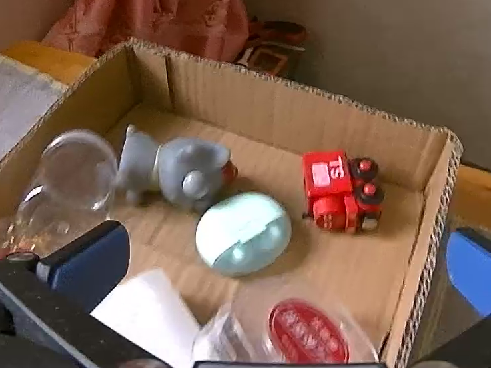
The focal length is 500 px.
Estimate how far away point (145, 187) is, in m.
0.308
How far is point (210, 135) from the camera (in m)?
0.380
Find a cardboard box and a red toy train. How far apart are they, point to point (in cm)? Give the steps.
Cardboard box: at (160, 91), depth ≈ 37.8 cm
Red toy train: at (346, 199), depth ≈ 31.2 cm
Offset in the image plane ≈ 15.4 cm
Depth offset = 37.8 - 31.2 = 6.6 cm
Straight-line distance = √(offset in the image plane² + depth offset²) = √(15.4² + 6.6²) = 16.8 cm
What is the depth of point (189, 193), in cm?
29.5
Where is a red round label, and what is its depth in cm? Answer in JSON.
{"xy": [305, 334], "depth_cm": 20.9}
